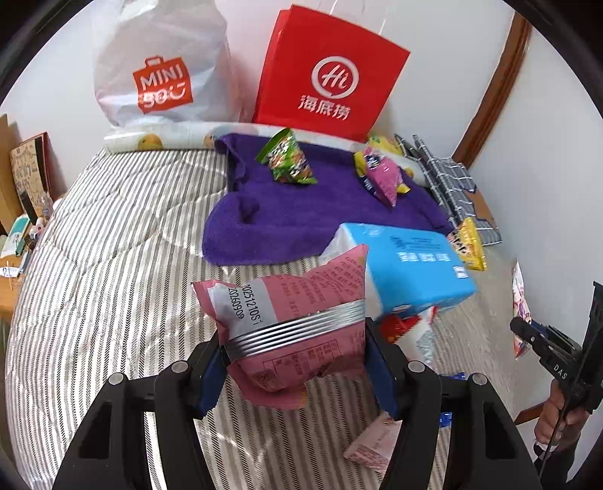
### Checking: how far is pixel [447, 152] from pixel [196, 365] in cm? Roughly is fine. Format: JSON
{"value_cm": 88}

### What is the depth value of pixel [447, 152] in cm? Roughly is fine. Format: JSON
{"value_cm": 61}

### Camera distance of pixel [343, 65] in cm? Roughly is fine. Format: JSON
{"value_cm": 28}

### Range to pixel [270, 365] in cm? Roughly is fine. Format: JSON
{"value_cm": 9}

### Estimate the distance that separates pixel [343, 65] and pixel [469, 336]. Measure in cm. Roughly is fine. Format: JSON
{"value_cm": 46}

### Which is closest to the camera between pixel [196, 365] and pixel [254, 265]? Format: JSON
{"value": "pixel [196, 365]"}

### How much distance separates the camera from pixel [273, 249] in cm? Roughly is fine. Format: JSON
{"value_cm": 20}

